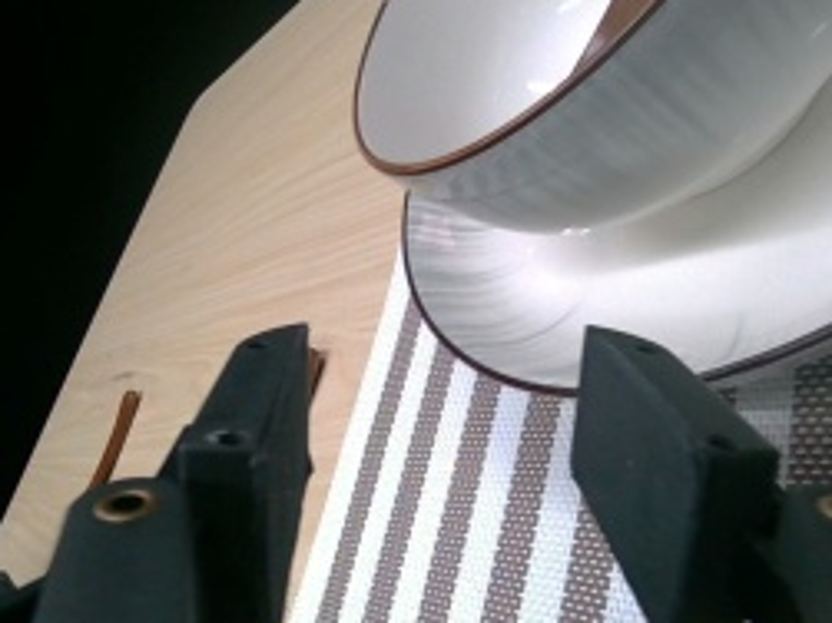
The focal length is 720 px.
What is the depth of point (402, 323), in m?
0.258
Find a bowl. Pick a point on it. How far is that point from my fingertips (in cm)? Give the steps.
Where the fingertips would meet: pixel (430, 369), depth ≈ 11.2 cm
Bowl: pixel (594, 64), depth ≈ 10.6 cm
Forward = object depth - fingertip depth = 10.6 - 11.2 = -0.6 cm
Right of the fingertips ≈ 2.4 cm
Down from the fingertips ≈ -4.6 cm
Straight-line distance = √(forward² + right² + down²) = √((-0.6)² + 2.4² + (-4.6)²) = 5.2 cm
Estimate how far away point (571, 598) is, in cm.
15.7
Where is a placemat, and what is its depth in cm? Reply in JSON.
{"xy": [465, 621], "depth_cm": 17.7}
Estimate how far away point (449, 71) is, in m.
0.186
